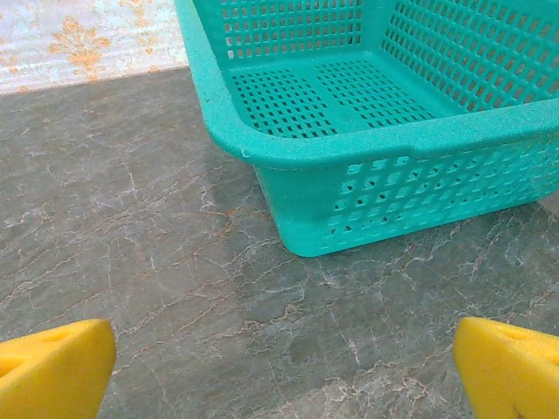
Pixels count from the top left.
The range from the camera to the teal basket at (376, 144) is 11.0 cm.
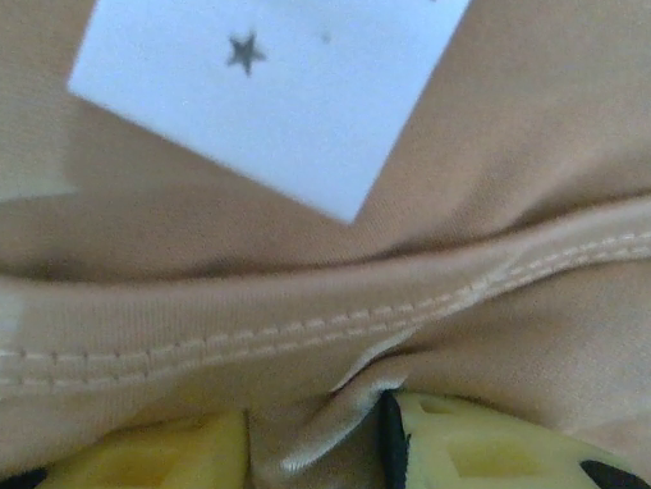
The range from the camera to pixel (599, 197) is 8.1 cm.
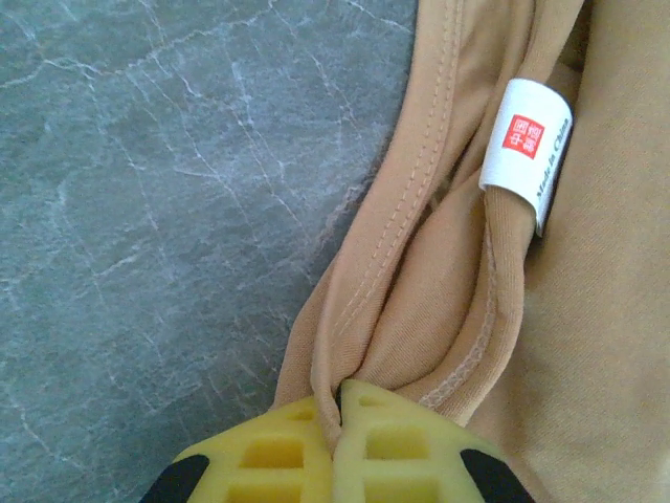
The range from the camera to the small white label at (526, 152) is 9.2 cm.
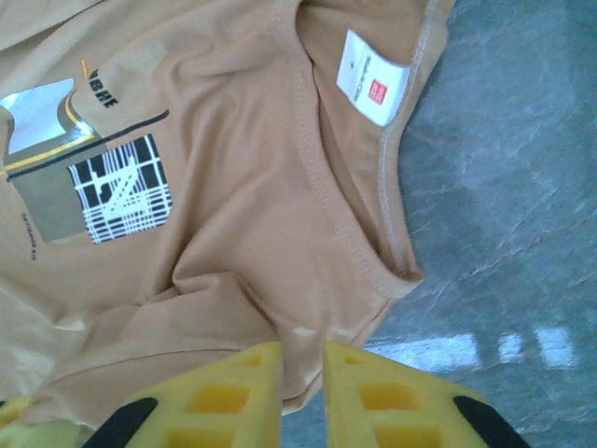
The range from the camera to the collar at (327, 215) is 19.4 cm.
